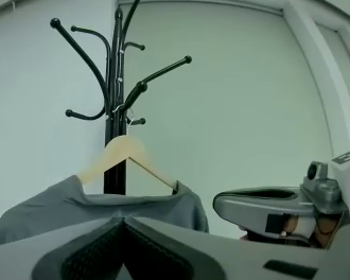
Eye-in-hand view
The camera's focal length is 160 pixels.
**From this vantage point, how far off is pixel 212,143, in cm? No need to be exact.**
94 centimeters.

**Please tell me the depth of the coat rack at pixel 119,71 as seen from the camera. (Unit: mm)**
387 millimeters.

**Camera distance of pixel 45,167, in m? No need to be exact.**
0.60 meters.

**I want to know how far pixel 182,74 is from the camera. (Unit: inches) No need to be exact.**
39 inches.

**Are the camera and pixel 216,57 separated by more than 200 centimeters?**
No.

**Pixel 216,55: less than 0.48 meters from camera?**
No.

